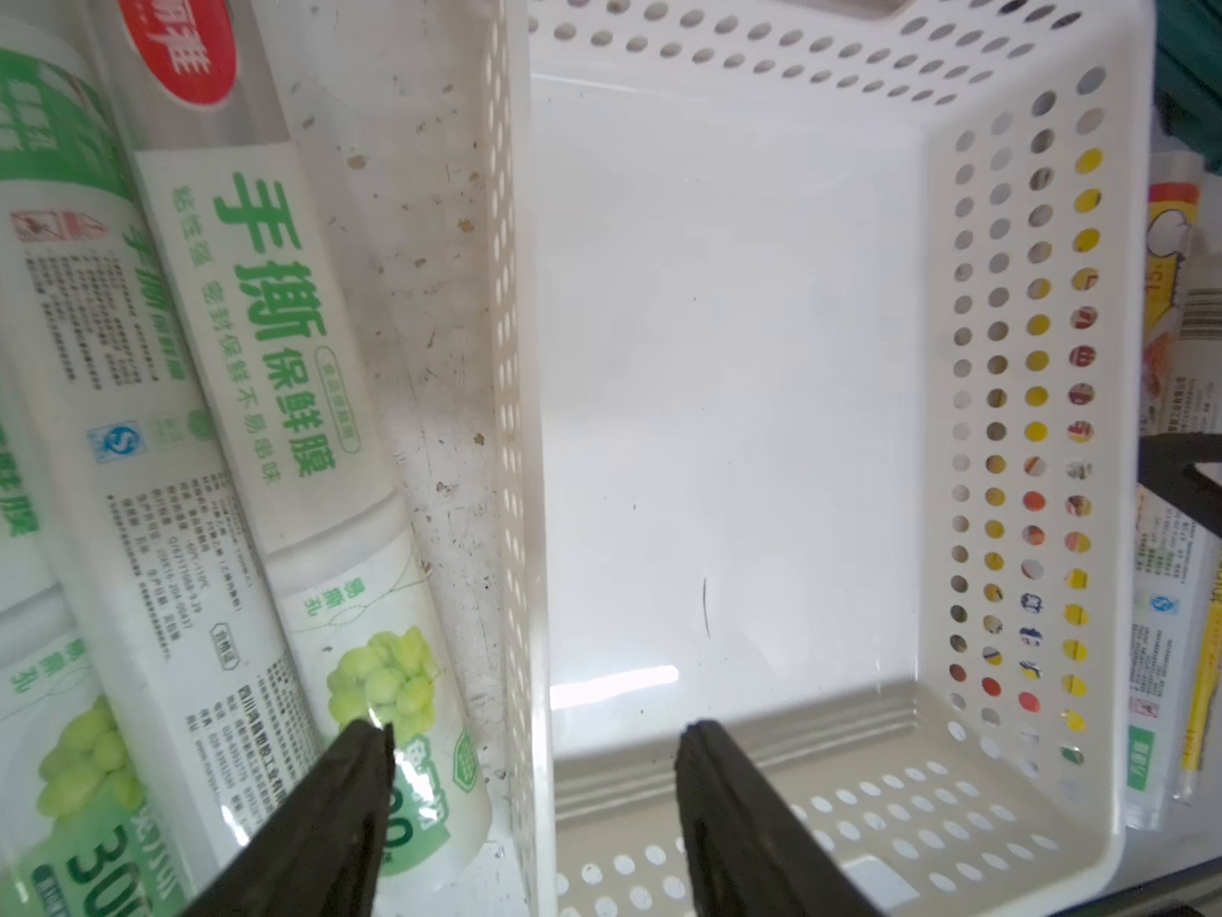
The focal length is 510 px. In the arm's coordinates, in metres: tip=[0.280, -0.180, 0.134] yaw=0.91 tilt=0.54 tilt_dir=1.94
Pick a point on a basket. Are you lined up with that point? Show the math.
Basket: pixel (815, 218)
Where the gripper would land: (446, 582)
Offset right in the image: about 0.179 m
Offset up in the image: about 0.159 m
Image right, in the arm's axes = (cos(yaw), sin(yaw)) = (cos(0.91), sin(0.91)) = (0.614, 0.790)
Image up, in the arm's axes = (-sin(yaw), cos(yaw)) = (-0.790, 0.614)
Move = offset right * image right + offset up * image up = 0.179 * (0.614, 0.790) + 0.159 * (-0.790, 0.614) = (-0.016, 0.239) m
Target = tip + move = (0.280, -0.180) + (-0.016, 0.239) = (0.264, 0.059) m
Length of the move = sqrt((-0.016)^2 + 0.239^2) = 0.240 m
Lined up (within 0.02 m)? 0.240 >= 0.02, so no
